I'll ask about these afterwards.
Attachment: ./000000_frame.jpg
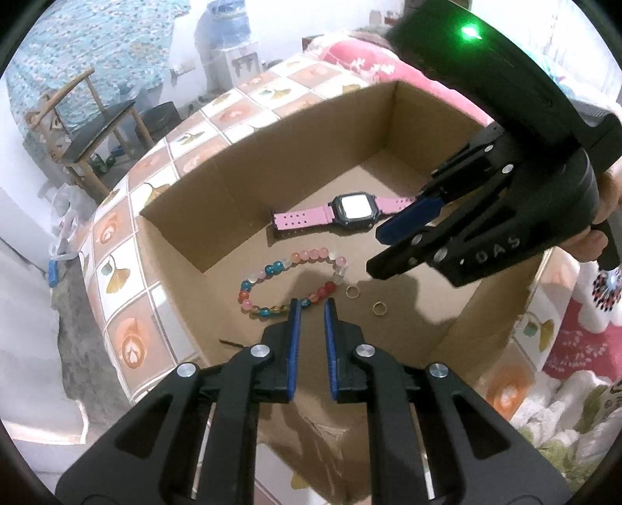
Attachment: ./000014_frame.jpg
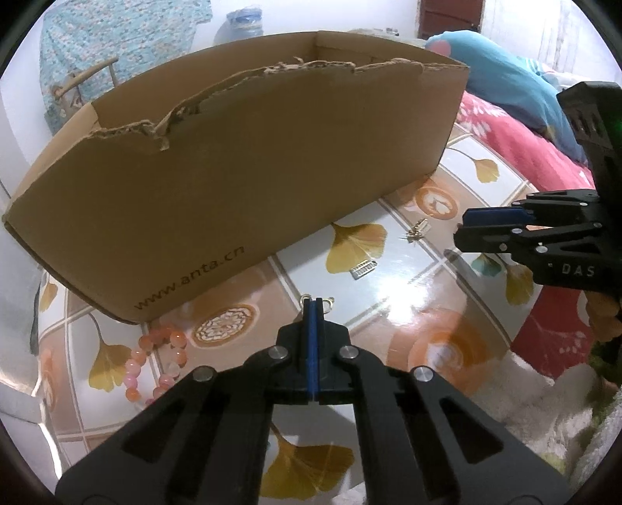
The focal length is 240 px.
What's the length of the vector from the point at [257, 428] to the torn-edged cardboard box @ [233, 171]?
~3.6 inches
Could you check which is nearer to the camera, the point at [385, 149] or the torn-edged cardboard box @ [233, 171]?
The torn-edged cardboard box @ [233, 171]
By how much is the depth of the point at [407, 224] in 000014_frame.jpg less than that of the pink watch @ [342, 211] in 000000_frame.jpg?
2.9 inches
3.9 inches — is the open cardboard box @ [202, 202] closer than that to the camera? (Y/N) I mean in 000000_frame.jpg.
N
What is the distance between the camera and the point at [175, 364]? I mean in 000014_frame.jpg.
~4.3 inches
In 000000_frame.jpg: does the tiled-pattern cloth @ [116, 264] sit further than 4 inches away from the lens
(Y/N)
Y
